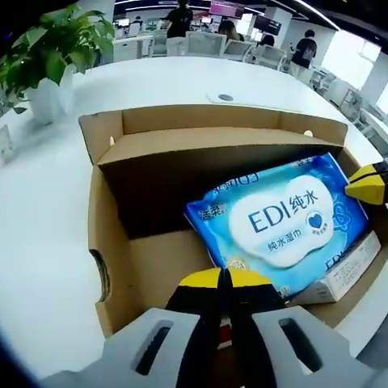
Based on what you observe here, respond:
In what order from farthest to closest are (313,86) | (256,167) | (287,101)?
1. (313,86)
2. (287,101)
3. (256,167)

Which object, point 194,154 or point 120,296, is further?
point 194,154

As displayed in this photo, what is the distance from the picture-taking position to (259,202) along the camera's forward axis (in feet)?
0.461

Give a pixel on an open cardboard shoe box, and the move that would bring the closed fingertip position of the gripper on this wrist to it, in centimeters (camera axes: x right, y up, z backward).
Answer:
[127,270], offset (-7.8, -1.4, -0.1)

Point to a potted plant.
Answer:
[42, 60]

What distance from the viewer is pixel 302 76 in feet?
7.925

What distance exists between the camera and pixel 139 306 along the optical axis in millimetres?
117

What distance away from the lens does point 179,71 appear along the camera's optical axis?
499 mm

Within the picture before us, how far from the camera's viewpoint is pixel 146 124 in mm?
240

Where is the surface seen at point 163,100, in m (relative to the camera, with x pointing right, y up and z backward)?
(-0.079, 0.215, -0.351)

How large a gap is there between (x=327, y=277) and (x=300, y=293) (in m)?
0.028

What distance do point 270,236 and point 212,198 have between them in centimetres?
5.8

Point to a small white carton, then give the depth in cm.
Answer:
(341,270), 9.5 cm

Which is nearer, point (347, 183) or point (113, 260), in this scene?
point (113, 260)

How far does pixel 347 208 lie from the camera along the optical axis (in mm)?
122

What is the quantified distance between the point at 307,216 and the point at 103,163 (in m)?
0.174

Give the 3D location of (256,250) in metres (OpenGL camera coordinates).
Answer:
(0.047, -0.044, -0.122)

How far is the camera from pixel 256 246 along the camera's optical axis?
0.123m

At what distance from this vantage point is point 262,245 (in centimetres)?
12.2

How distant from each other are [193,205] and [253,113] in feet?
0.740
